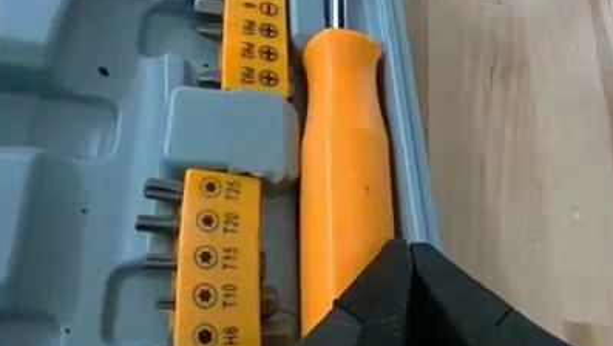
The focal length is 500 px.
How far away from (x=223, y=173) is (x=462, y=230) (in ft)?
0.24

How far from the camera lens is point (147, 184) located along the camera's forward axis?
0.377 feet

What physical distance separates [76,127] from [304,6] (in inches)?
2.46

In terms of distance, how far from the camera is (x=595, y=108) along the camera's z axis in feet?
0.58

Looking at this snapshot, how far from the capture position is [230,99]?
0.11 m

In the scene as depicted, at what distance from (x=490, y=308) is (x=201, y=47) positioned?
95 mm

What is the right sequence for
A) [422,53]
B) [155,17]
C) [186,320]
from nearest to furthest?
1. [186,320]
2. [155,17]
3. [422,53]

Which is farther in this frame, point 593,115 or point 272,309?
point 593,115

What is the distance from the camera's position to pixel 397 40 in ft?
0.42

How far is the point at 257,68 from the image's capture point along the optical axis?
12.0cm

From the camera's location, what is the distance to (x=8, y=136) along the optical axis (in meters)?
0.11

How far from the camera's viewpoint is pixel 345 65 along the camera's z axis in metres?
0.12

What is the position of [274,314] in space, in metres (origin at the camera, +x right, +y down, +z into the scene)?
(-0.006, 0.028, 0.100)

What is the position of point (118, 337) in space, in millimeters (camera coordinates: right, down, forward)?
(-38, 34, 106)

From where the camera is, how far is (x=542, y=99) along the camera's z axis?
0.17m

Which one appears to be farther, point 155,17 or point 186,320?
point 155,17

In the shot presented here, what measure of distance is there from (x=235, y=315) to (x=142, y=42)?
7.1 cm

